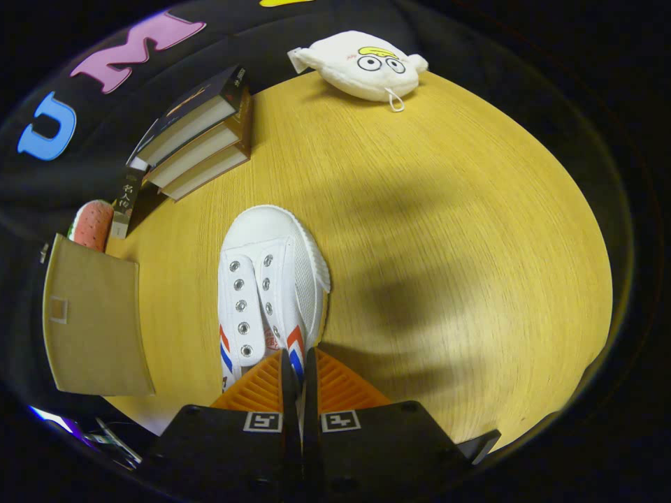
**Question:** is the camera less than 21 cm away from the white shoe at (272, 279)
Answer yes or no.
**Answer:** yes

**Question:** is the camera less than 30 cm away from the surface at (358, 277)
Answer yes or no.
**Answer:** yes

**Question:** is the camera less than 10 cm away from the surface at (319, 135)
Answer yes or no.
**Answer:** no

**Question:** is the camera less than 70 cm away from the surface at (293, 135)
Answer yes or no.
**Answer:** yes

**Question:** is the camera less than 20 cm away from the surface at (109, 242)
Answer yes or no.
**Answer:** no

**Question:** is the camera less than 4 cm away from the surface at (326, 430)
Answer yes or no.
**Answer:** no

